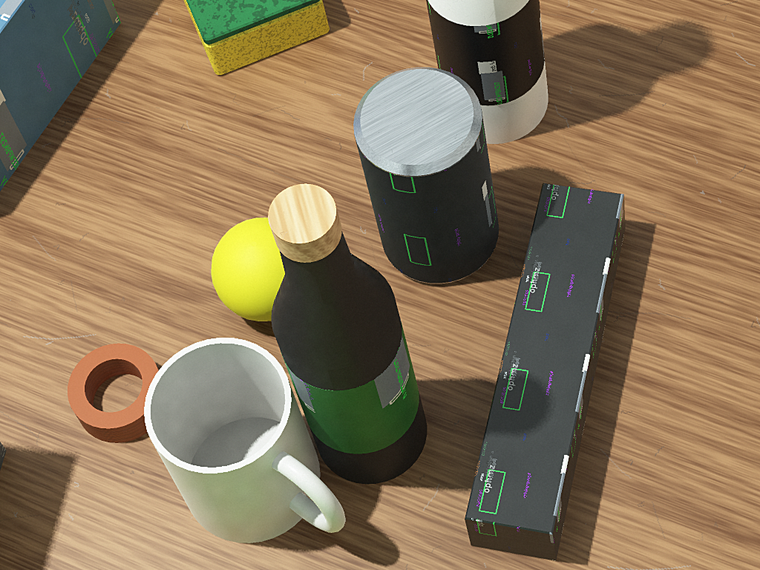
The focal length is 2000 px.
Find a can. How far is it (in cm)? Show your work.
Pixel: (428, 174)
Edges: (366, 184), (489, 166)
Apparent span = √((489 - 366)² + (184 - 166)²) = 124 px
Real span ≈ 6.4 cm
Depth = focal length · real span / apparent span = 2000 · 6.4 / 124 = 103.2 cm
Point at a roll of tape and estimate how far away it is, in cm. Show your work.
Pixel: (96, 375)
Edges: (101, 440), (119, 343)
Apparent span = √((119 - 101)² + (440 - 343)²) = 99 px
Real span ≈ 5.4 cm
Depth = focal length · real span / apparent span = 2000 · 5.4 / 99 = 109.1 cm
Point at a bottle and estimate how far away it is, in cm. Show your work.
Pixel: (343, 344)
Edges: (282, 354), (398, 312)
Apparent span = √((398 - 282)² + (354 - 312)²) = 123 px
Real span ≈ 5.8 cm
Depth = focal length · real span / apparent span = 2000 · 5.8 / 123 = 94.3 cm
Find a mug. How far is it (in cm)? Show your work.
Pixel: (227, 426)
Edges: (172, 477), (303, 421)
Apparent span = √((303 - 172)² + (477 - 421)²) = 142 px
Real span ≈ 7.1 cm
Depth = focal length · real span / apparent span = 2000 · 7.1 / 142 = 100.0 cm
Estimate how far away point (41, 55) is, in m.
1.153
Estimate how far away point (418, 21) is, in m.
1.193
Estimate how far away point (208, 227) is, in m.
1.142
